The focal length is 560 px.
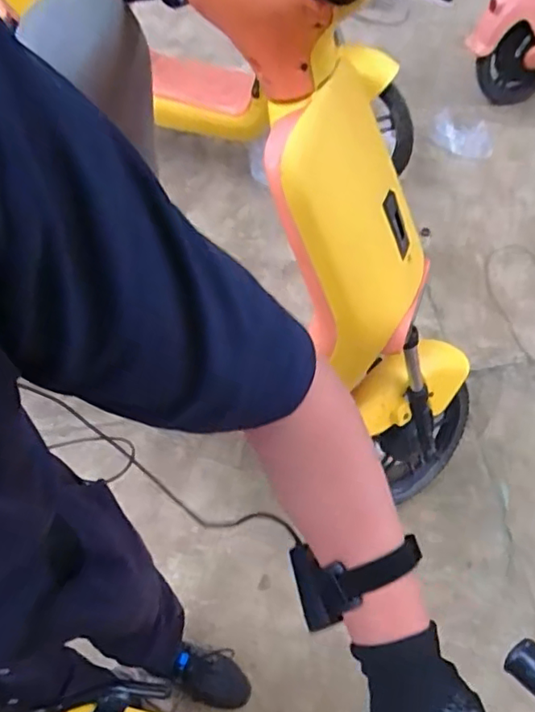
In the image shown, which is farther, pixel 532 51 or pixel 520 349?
pixel 532 51

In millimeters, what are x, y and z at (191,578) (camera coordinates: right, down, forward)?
(-188, 577, 1360)

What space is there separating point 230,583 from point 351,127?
103.5cm

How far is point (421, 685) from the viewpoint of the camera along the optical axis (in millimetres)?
339

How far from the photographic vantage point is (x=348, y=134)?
86.0cm

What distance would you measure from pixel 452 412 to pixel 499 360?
42.5 centimetres

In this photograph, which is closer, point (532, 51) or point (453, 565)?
point (453, 565)

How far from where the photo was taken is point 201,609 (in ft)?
4.27

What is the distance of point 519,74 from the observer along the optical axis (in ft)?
7.70

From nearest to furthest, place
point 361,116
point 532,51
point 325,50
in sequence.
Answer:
1. point 325,50
2. point 361,116
3. point 532,51

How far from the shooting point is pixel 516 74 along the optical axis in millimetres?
2355

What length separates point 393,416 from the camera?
1200 mm

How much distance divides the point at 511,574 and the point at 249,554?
653 millimetres

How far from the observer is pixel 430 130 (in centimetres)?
237.5

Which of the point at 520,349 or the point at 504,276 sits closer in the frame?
the point at 520,349

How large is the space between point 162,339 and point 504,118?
2.59m

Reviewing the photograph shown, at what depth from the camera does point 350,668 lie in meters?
1.19

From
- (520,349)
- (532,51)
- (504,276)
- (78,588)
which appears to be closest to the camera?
(78,588)

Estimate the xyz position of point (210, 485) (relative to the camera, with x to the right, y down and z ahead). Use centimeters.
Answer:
(-13.4, 34.0, 138.3)

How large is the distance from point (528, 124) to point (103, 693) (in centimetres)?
256.5

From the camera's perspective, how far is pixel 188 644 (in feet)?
3.93

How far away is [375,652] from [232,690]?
97.5 cm

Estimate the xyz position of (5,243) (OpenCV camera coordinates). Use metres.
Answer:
(-0.082, -0.031, 0.202)
